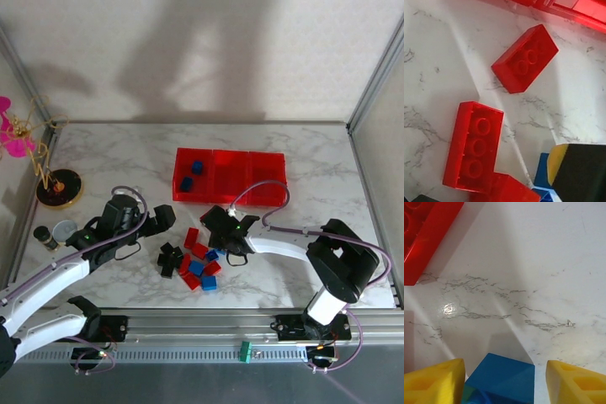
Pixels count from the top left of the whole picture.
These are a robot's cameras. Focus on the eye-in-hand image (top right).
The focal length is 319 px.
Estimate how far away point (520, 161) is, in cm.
28.6
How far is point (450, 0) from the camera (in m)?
0.271
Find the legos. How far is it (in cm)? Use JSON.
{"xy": [475, 146], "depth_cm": 24.1}
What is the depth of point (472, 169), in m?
0.236
